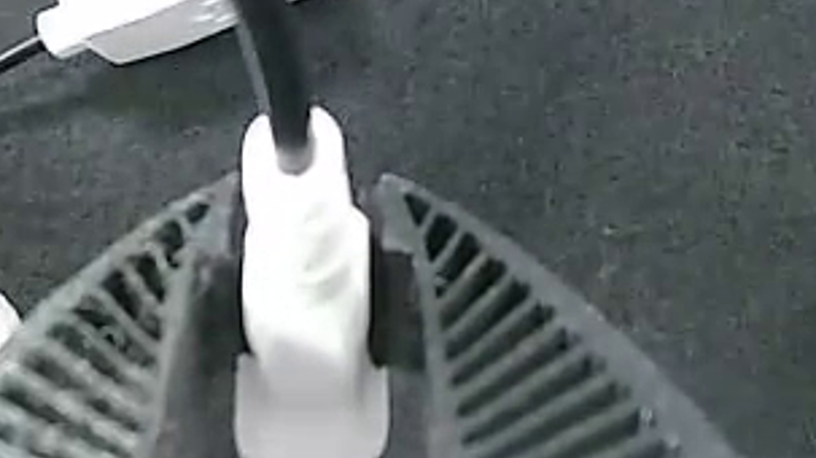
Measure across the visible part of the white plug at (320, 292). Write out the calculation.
Actual span ≈ 1.3 cm
Edges: (241, 292), (370, 292)
Span in pixels = 370 − 241 = 129 px
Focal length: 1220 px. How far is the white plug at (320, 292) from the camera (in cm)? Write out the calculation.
Distance = focal length × actual span ÷ span in pixels = 1220 × 1.3 ÷ 129 = 12.3 cm
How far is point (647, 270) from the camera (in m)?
0.216
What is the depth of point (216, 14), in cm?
25.0
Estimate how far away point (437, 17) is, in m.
0.251
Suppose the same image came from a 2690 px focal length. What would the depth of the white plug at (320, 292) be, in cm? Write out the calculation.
Distance = focal length × actual span ÷ span in pixels = 2690 × 1.3 ÷ 129 = 27.1 cm
